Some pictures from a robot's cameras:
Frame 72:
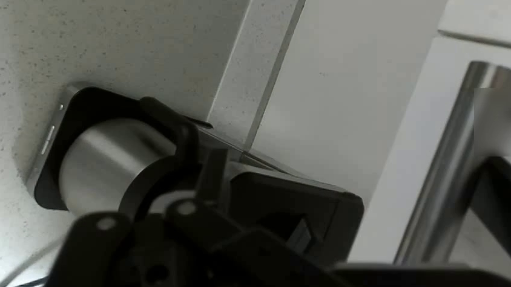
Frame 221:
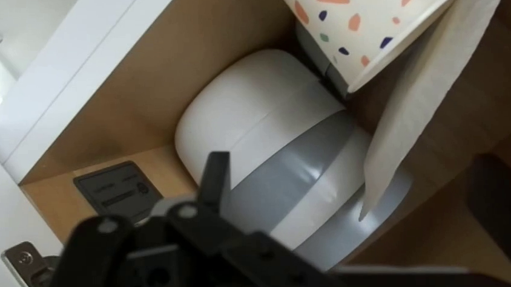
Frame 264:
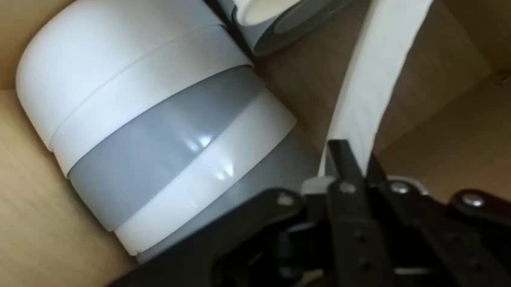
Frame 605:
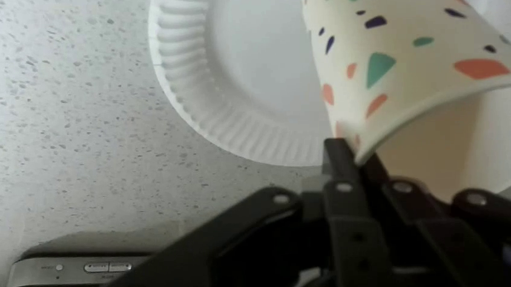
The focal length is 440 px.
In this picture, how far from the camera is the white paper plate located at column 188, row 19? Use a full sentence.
The white paper plate located at column 188, row 19 appears at a camera distance of 23.7 cm.
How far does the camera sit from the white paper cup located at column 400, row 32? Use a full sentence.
The white paper cup located at column 400, row 32 has a depth from the camera of 15.4 cm.
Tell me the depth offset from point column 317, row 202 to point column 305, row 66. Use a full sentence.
The depth gap between point column 317, row 202 and the farther point column 305, row 66 is 15.0 cm.
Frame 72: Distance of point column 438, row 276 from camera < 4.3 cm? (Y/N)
N
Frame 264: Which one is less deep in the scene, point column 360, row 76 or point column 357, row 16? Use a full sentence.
Comparing how far point column 360, row 76 and point column 357, row 16 are from the camera, the nearer is point column 360, row 76.
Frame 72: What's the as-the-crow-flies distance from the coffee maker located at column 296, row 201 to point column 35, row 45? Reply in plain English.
Straight-line distance, the coffee maker located at column 296, row 201 to point column 35, row 45: 37.0 cm.
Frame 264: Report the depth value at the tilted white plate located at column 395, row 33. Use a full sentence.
Looking through the camera, the tilted white plate located at column 395, row 33 is about 15.0 cm away.
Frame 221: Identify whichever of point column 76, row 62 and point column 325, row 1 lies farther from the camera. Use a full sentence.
From the camera's viewpoint, the farther of point column 76, row 62 and point column 325, row 1 is point column 76, row 62.
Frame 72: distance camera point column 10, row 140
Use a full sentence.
The camera sees point column 10, row 140 at a depth of 55.9 cm.
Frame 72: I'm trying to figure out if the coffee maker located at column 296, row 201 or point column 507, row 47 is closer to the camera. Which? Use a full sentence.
Comparing the coffee maker located at column 296, row 201 with point column 507, row 47, the nearer to the camera is point column 507, row 47.
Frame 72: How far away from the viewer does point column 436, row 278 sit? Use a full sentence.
In camera coordinates, point column 436, row 278 has a depth of 9.4 cm.
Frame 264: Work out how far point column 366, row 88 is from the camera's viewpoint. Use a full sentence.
From where the picture was taken, point column 366, row 88 is about 15.8 cm away.
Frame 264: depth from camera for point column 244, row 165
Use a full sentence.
The range from the camera to point column 244, row 165 is 30.4 cm.
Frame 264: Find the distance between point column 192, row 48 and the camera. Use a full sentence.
The depth of point column 192, row 48 is 31.0 cm.
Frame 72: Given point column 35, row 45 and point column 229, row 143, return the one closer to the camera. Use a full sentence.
Looking at point column 35, row 45 and point column 229, row 143, the camera sits closer to point column 35, row 45.
